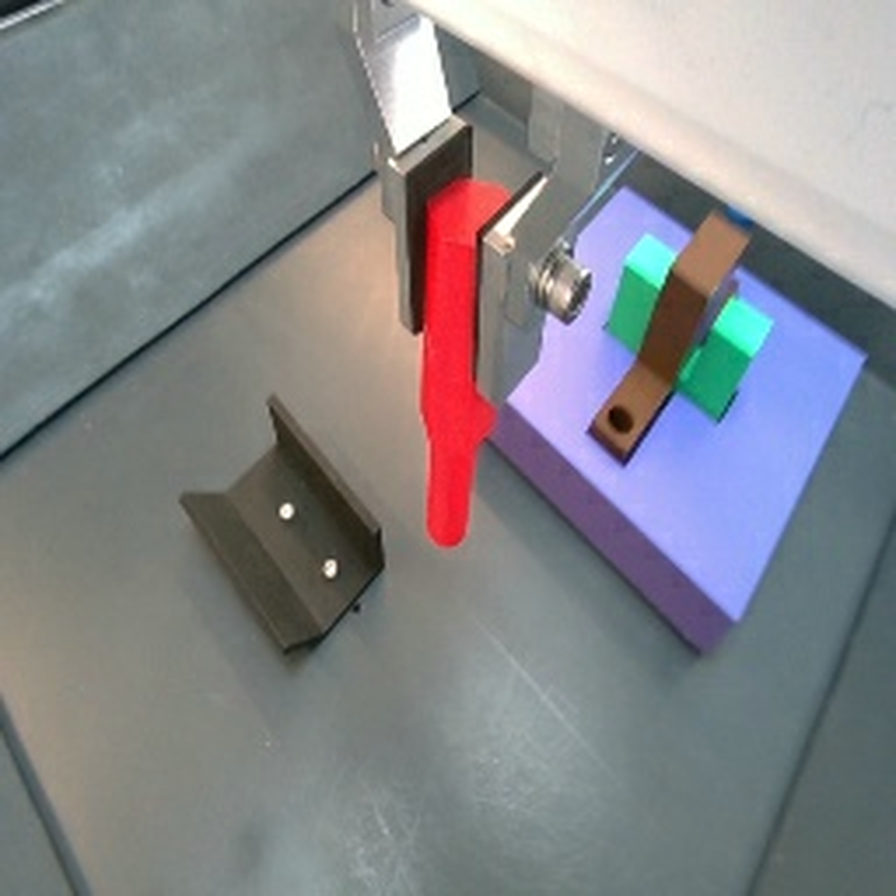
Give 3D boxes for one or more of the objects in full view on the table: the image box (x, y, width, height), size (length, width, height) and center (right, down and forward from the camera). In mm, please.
- black angled bracket: [182, 396, 203, 255], [117, 85, 46], [-116, 45, 387] mm

